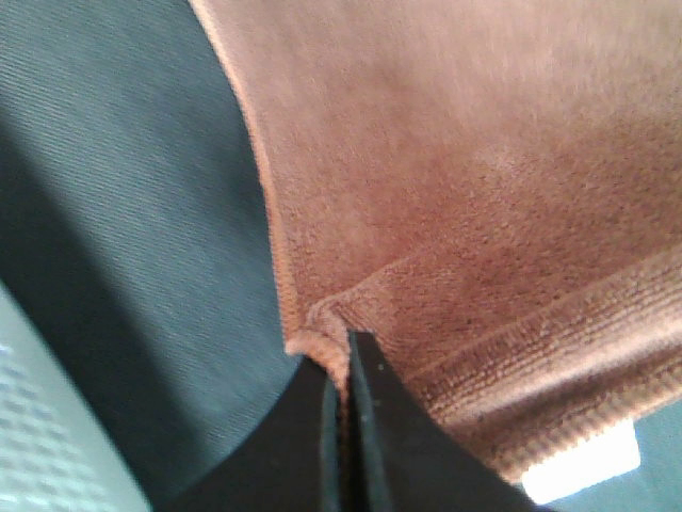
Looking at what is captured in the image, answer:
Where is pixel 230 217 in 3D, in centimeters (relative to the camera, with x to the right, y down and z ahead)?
(-4.8, -0.7, 23.1)

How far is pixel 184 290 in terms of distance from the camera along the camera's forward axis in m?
0.236

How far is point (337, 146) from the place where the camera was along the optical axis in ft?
0.717

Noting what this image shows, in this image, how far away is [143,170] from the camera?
22.5 cm

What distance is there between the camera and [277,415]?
0.082 metres

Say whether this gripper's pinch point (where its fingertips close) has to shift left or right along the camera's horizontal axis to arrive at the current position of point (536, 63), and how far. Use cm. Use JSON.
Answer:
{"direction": "right", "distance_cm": 8.3}

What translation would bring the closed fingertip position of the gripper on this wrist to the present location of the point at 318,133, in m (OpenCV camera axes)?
(-0.009, -0.073, 0.098)

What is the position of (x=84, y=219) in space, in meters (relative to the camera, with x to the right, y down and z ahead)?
(-0.109, -0.006, 0.227)

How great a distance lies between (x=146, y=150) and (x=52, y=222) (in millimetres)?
51

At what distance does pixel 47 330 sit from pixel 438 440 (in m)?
0.216

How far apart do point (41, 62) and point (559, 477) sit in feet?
0.999

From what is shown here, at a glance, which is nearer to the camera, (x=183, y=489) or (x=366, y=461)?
(x=366, y=461)

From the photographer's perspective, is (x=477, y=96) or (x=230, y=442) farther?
(x=230, y=442)

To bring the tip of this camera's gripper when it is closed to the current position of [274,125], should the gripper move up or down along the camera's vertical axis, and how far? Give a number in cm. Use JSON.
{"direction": "up", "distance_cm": 7.6}

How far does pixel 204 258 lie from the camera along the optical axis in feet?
0.767

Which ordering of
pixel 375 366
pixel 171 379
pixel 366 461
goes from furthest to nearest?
pixel 171 379 > pixel 375 366 > pixel 366 461

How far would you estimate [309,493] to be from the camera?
0.062 metres

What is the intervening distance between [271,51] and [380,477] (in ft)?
0.618

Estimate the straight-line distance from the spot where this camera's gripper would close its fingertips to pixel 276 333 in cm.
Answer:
12.6

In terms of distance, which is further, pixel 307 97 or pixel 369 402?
pixel 307 97

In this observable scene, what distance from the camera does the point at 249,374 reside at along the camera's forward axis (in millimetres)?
246

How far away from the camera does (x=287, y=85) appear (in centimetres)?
22.0

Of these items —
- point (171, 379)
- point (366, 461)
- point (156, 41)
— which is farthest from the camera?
point (171, 379)

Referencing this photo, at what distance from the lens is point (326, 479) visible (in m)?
0.065

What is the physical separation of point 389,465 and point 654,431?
255 millimetres

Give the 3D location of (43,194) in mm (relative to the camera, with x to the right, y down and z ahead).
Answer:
(-125, -16, 224)

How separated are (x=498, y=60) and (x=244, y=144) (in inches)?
4.44
